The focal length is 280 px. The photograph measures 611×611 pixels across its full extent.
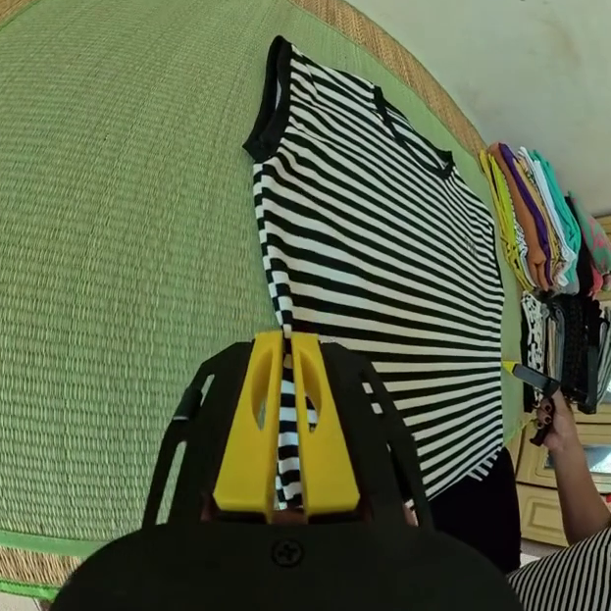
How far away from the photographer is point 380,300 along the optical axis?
1.040 feet

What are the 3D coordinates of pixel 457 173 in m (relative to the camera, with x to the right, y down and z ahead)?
(0.357, -0.320, 0.563)

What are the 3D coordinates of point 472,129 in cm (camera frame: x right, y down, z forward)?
(63.3, -68.5, 83.3)

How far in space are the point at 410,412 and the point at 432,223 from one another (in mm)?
310

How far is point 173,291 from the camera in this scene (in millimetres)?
192

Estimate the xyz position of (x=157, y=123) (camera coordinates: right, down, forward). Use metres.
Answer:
(-0.131, -0.174, 0.203)

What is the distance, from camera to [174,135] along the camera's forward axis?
211 mm

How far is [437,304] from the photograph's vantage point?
0.40 metres

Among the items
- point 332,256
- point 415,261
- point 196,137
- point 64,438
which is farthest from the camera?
point 415,261

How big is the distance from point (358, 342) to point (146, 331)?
20.4 cm

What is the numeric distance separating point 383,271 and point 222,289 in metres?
0.20

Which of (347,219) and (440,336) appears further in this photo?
(440,336)

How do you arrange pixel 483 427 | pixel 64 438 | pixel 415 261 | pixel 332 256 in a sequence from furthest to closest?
1. pixel 483 427
2. pixel 415 261
3. pixel 332 256
4. pixel 64 438

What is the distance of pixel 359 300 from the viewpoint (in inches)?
11.75

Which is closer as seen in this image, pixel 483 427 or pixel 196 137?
pixel 196 137

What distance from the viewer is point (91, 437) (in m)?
0.14

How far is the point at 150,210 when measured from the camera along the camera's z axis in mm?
192

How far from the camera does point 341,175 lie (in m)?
0.31

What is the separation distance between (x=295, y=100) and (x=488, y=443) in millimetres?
710

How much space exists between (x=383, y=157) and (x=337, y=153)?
0.10 meters

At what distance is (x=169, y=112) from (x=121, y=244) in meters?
0.15

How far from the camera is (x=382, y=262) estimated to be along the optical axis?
0.33 m

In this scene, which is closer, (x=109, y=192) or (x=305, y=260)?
(x=109, y=192)
